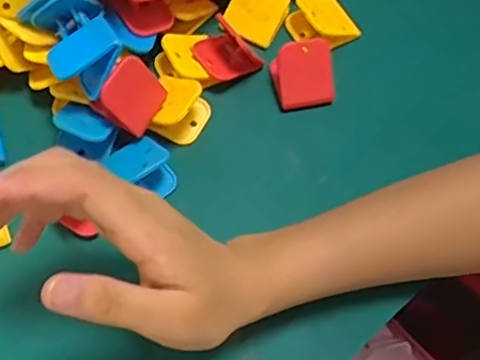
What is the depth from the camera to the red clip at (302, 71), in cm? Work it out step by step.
Edge pixels: (302, 41), (302, 109)
Real size across the view ≈ 4.4 cm
Size in the image = 109 − 41 = 68 px
Focal length ≈ 600 px
Depth = focal length × real size / size in the image = 600 × 4.4 / 68 = 38.8 cm
